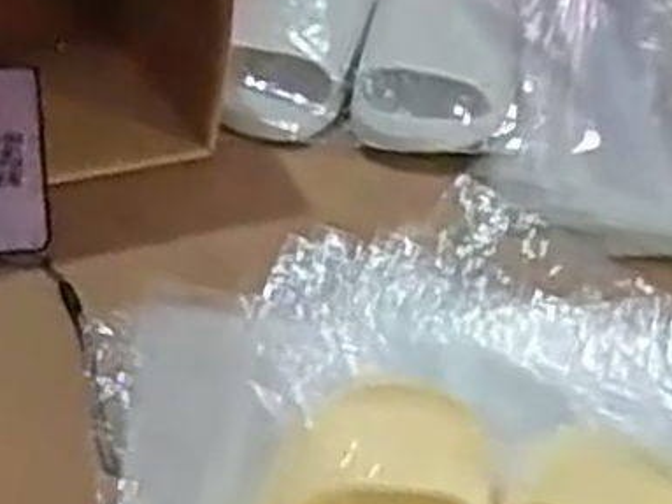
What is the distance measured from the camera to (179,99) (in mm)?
809

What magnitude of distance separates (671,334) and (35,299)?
1.229 ft

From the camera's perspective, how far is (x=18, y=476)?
592mm

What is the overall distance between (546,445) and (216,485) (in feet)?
0.575

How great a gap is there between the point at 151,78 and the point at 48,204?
138mm

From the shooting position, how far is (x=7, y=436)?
0.606 metres

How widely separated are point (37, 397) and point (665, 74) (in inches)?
20.74

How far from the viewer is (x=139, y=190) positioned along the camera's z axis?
0.774m

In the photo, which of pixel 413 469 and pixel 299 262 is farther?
pixel 299 262

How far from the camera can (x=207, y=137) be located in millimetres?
816

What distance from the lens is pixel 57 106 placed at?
797 millimetres

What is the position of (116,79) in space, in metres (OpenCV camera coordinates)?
(-0.154, -0.119, 0.826)

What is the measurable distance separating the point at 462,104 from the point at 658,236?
6.52 inches

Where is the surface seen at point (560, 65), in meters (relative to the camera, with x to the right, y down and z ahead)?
(0.171, -0.141, 0.936)

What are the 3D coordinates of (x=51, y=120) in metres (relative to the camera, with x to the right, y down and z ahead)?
(-0.192, -0.088, 0.788)

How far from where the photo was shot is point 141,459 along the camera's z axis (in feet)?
1.843

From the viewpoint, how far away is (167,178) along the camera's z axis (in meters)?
0.787

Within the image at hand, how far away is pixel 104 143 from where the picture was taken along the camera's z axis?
790mm

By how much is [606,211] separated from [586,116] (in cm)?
9.4
